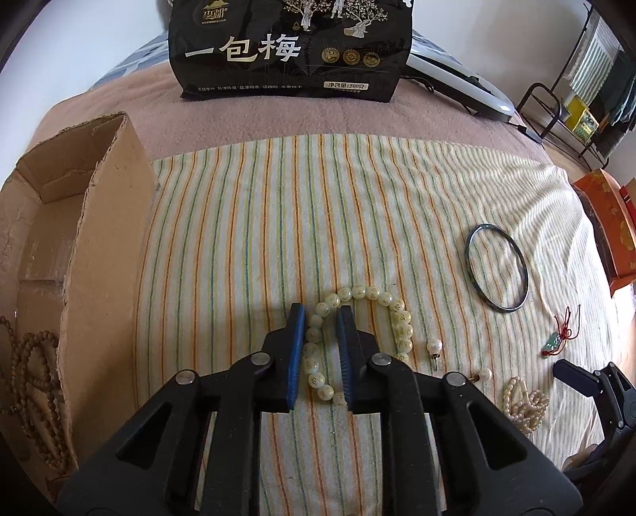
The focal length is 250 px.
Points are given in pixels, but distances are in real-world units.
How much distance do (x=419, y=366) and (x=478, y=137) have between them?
268mm

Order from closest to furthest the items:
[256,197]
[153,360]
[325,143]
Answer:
[153,360]
[256,197]
[325,143]

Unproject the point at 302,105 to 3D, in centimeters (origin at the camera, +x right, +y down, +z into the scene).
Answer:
(-1.6, -13.6, 20.2)

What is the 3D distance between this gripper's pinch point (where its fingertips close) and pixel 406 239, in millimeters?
69

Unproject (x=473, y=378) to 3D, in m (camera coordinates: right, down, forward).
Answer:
(0.090, 0.075, 0.108)

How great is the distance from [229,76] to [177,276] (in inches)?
7.60

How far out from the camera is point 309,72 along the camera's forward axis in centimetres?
18.9

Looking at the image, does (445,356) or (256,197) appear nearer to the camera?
(445,356)

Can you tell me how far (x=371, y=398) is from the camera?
0.063 meters

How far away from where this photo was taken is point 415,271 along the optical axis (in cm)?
13.5

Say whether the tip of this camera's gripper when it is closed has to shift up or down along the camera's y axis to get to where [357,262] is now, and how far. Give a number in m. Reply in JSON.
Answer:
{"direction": "up", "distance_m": 0.028}

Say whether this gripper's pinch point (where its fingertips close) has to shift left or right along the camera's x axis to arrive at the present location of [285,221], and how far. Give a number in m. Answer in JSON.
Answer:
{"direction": "left", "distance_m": 0.019}

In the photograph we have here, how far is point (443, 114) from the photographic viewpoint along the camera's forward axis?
23.6 centimetres

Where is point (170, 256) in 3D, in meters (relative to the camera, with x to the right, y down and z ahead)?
(-0.085, 0.004, 0.122)

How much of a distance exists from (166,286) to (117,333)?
0.132 ft

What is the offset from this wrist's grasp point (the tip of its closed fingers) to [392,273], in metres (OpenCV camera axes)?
(0.041, -0.022, 0.002)

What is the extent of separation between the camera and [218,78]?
181mm

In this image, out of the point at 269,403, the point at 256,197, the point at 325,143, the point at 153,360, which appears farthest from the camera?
the point at 325,143

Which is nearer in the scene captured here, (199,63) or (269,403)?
(269,403)

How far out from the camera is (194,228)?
13.1cm

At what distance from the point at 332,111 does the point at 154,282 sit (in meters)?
0.201

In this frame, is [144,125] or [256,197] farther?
[144,125]

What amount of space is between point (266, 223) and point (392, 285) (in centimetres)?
7.9

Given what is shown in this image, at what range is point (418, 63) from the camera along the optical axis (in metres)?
0.241

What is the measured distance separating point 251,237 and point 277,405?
92mm

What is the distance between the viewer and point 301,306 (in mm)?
116

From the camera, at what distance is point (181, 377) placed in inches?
2.48
